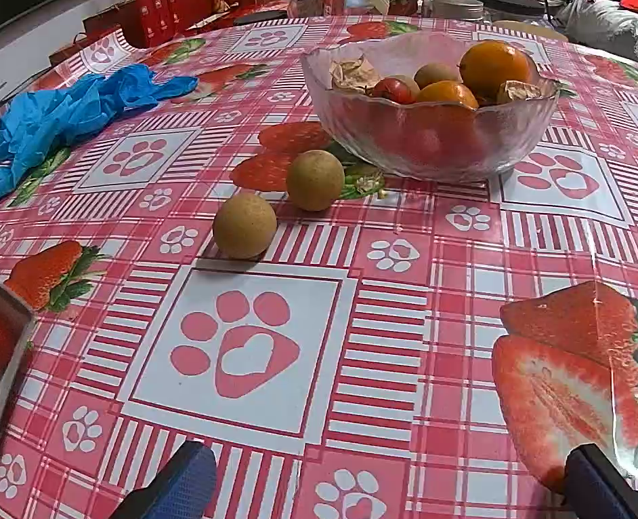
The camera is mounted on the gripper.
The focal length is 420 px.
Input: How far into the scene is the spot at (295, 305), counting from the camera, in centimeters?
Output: 14.9 centimeters
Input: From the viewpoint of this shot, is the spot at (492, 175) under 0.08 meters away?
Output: no
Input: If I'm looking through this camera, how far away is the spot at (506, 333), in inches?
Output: 5.1 inches
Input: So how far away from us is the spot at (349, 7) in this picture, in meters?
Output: 0.590 meters
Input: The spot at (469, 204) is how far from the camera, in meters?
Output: 0.180 meters
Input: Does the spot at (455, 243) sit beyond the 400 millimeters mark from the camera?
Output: no
